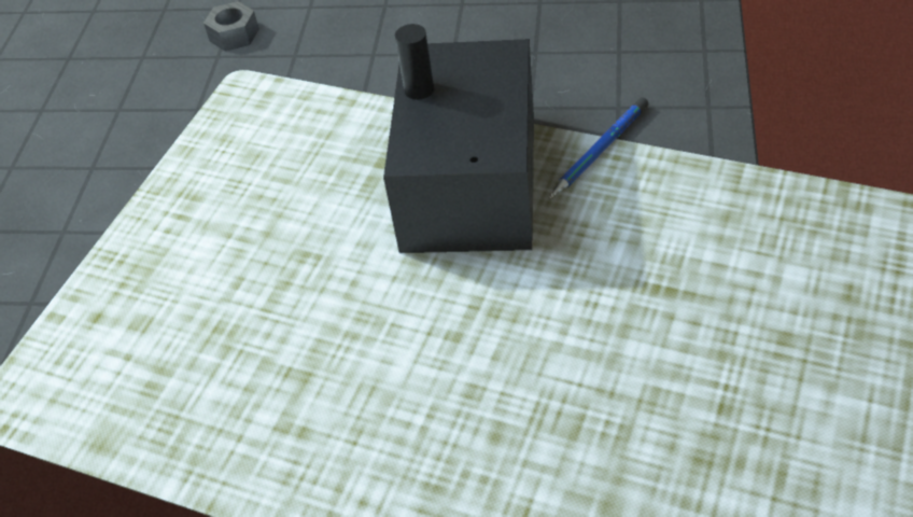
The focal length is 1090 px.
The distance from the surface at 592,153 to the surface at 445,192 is 117 mm.
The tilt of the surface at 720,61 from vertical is 90 deg.
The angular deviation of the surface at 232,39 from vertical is 0 deg.
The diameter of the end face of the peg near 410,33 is 17 mm.
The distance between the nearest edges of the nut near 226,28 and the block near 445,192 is 155 mm.
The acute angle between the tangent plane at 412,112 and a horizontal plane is 0 deg.
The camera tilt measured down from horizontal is 49 deg.
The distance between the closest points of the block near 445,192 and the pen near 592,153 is 10 mm.
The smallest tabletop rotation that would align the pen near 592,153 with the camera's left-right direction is 51 deg.
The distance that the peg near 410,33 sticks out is 41 mm.
